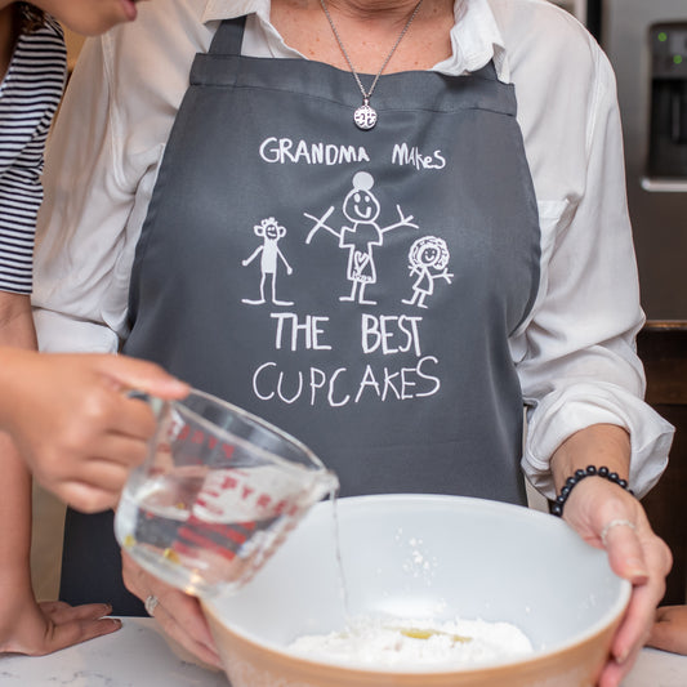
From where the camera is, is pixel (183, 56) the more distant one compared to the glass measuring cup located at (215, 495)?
yes
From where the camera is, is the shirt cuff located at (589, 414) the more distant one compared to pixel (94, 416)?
yes
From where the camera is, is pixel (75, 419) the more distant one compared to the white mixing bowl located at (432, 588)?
no
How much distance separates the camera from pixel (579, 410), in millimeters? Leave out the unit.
1183
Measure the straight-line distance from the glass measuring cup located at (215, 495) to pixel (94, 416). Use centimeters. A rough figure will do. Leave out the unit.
8
